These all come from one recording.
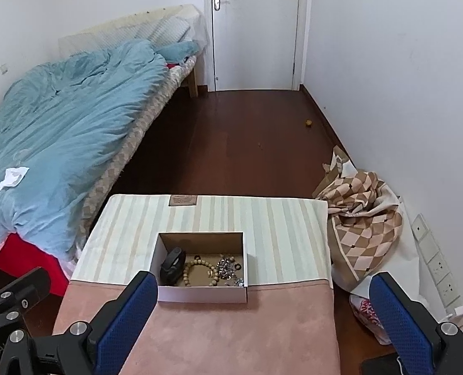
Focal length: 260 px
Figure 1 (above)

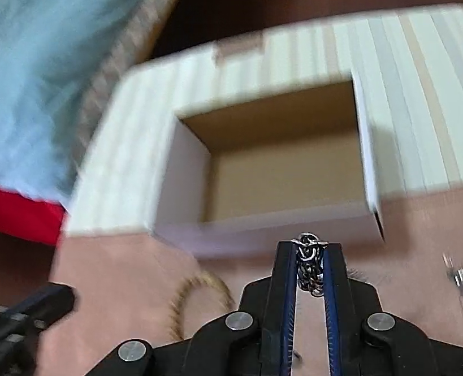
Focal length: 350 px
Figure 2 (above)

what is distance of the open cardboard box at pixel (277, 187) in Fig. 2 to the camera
324mm
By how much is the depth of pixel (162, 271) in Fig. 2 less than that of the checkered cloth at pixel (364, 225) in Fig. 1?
523mm
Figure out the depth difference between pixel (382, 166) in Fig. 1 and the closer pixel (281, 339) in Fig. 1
637mm
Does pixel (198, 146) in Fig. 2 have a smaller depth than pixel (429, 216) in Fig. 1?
yes
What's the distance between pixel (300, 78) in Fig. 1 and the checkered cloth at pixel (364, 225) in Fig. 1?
1990mm
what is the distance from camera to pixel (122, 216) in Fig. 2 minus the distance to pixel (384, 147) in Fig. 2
120mm
